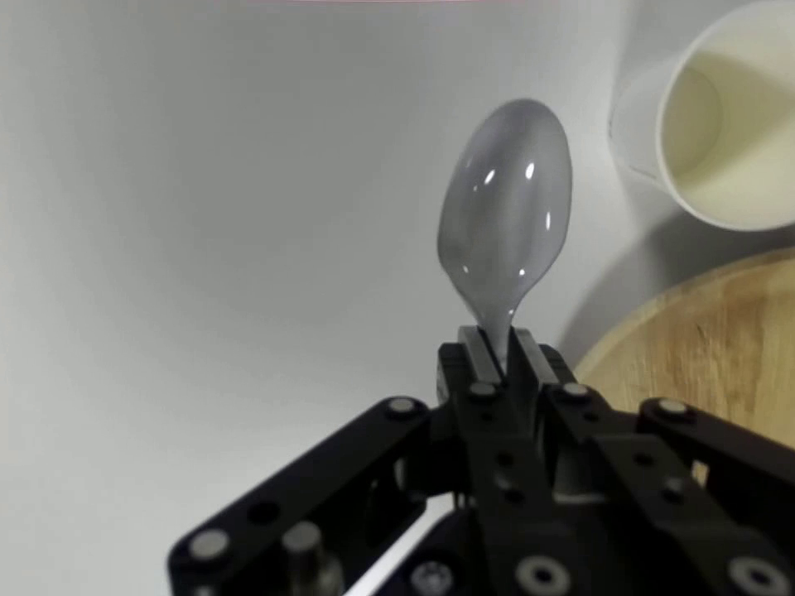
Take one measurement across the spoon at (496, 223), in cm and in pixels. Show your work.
Actual span ≈ 3.8 cm
Opposite edges: (444, 199), (558, 253)
Span in the image = √((558 − 444)² + (253 − 199)²) = 126 px
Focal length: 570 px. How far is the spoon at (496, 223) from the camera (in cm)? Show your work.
Distance from the camera = focal length × actual span ÷ span in the image = 570 × 3.8 ÷ 126 = 17.2 cm
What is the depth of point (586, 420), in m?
0.116
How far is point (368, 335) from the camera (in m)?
0.319
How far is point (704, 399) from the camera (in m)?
0.319
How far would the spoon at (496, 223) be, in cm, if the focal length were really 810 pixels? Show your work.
Distance from the camera = focal length × actual span ÷ span in the image = 810 × 3.8 ÷ 126 = 24.4 cm
